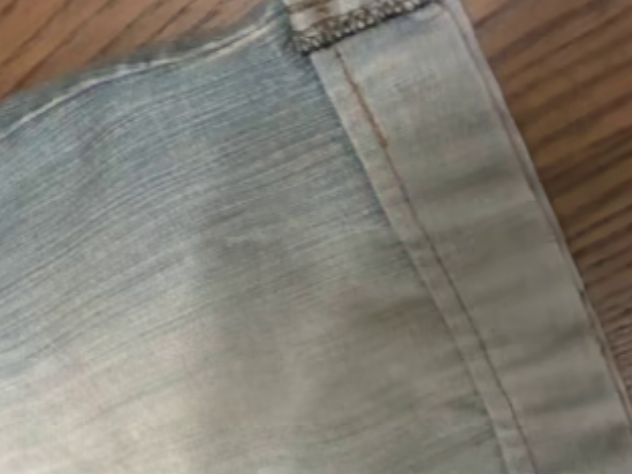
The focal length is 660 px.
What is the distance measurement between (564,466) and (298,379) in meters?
0.077

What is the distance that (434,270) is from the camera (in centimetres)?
18.3

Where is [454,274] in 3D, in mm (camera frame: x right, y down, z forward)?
(36, 10, 183)

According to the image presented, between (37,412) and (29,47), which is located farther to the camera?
(37,412)

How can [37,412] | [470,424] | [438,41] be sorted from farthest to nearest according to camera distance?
[37,412]
[470,424]
[438,41]

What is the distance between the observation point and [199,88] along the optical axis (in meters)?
0.179

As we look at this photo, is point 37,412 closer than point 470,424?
No

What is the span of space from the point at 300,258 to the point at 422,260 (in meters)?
0.033

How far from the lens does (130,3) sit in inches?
6.91

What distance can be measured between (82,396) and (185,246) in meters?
0.067

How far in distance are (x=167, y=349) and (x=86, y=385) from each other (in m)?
0.034

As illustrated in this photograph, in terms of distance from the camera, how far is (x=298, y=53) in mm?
173

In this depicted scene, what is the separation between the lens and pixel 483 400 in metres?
0.191

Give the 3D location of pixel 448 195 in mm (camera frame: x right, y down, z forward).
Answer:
(33, -10, 178)

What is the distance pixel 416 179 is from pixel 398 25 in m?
0.038

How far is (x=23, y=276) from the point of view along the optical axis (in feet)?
0.662

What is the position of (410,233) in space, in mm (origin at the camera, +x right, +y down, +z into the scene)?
(24, -1, 182)

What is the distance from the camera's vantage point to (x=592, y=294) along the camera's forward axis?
0.179 meters

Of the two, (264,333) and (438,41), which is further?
(264,333)

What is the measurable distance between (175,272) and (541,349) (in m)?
0.104

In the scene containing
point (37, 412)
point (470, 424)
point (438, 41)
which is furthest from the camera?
point (37, 412)

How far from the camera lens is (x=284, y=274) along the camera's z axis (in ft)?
0.620

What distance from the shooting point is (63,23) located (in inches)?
7.06
